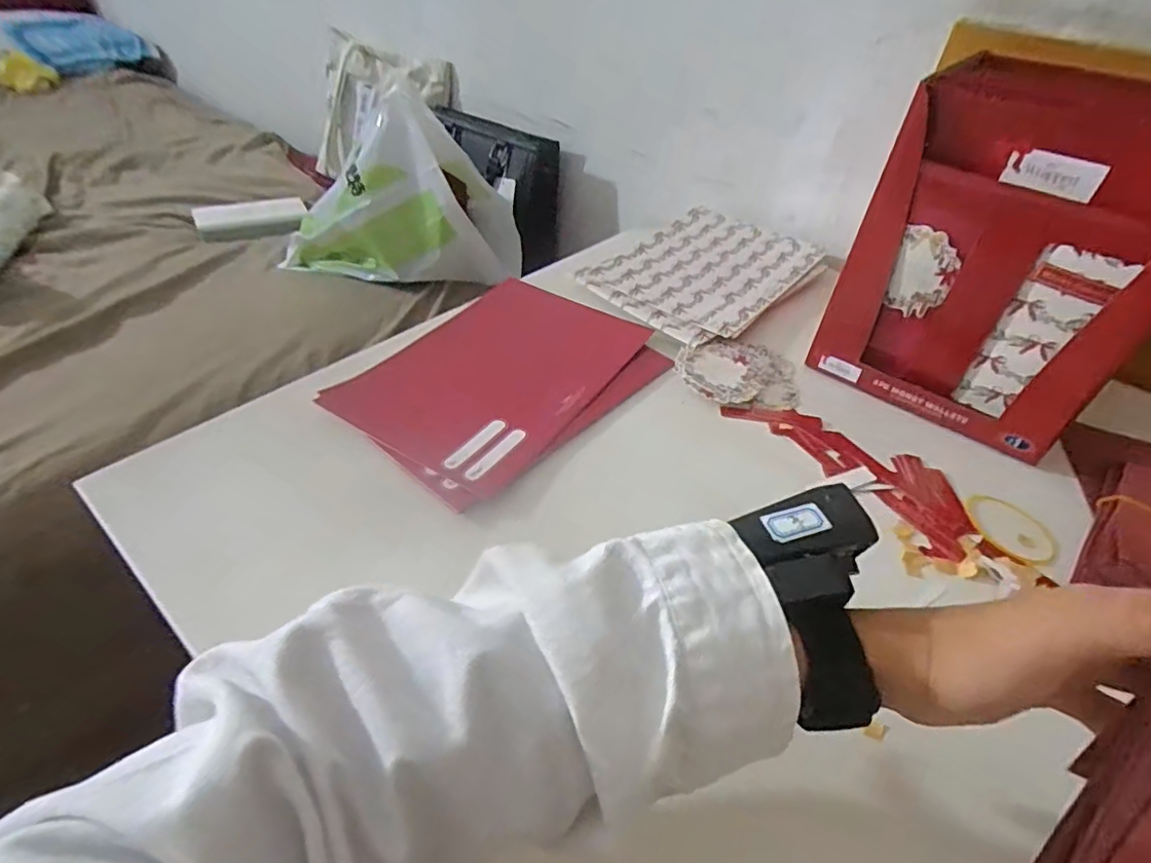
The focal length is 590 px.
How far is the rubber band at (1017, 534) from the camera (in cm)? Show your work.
Edges: (965, 498), (1056, 558)
Actual span ≈ 7.9 cm
Span in the image = √((1056 - 965)² + (558 - 498)²) = 109 px
Depth = focal length × actual span / span in the image = 590 × 7.9 / 109 = 42.8 cm
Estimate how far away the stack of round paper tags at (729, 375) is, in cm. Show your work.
Edges: (675, 368), (795, 379)
Actual span ≈ 11.1 cm
Span in the image = √((795 - 675)² + (379 - 368)²) = 121 px
Depth = focal length × actual span / span in the image = 590 × 11.1 / 121 = 54.1 cm
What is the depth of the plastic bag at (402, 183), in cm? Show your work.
Edges: (288, 242), (521, 242)
Actual span ≈ 30.9 cm
Span in the image = 521 - 288 = 233 px
Depth = focal length × actual span / span in the image = 590 × 30.9 / 233 = 78.2 cm
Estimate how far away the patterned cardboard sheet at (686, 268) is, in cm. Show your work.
Edges: (576, 280), (824, 253)
Actual span ≈ 28.4 cm
Span in the image = √((824 - 576)² + (280 - 253)²) = 249 px
Depth = focal length × actual span / span in the image = 590 × 28.4 / 249 = 67.3 cm
